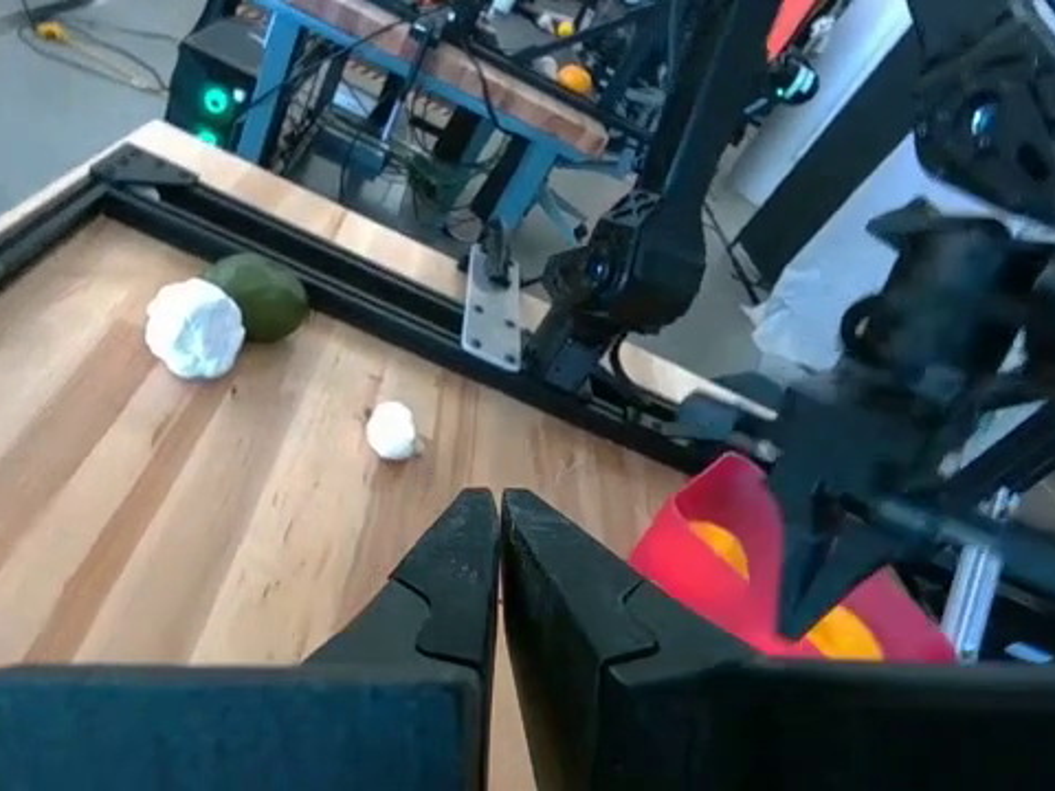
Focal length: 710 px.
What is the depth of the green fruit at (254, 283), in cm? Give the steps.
Actual span ≈ 6.0 cm
Endpoints: (235, 255), (289, 332)
Span in pixels = √((289 - 235)² + (332 - 255)²) = 94 px
Depth = focal length · actual span / span in pixels = 710 · 6.0 / 94 = 45.3 cm
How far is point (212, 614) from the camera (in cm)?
32.7
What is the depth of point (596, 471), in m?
0.55
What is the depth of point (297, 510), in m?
0.39
